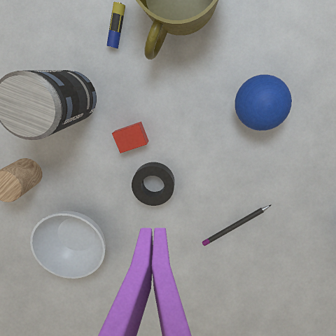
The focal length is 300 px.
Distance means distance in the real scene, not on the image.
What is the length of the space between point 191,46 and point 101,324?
0.474 metres

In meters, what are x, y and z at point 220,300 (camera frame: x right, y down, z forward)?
(0.087, 0.221, 0.496)

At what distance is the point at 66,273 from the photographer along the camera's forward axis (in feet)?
1.507

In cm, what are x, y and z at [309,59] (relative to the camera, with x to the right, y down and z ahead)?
(17.9, -13.7, 37.1)

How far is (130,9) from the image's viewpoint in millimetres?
370

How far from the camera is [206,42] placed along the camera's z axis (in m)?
0.374

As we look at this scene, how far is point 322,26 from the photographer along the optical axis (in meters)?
0.358

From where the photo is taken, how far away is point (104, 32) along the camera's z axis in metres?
0.380

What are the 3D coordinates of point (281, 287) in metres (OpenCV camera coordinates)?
(0.184, 0.194, 0.479)

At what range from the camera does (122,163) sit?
17.05 inches

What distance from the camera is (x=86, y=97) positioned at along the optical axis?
36.4 cm

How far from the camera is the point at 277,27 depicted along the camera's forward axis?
0.362m

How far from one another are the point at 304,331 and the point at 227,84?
1.433 feet

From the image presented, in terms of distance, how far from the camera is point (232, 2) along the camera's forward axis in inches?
14.09

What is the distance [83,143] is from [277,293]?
386 millimetres

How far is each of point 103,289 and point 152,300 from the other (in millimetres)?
83
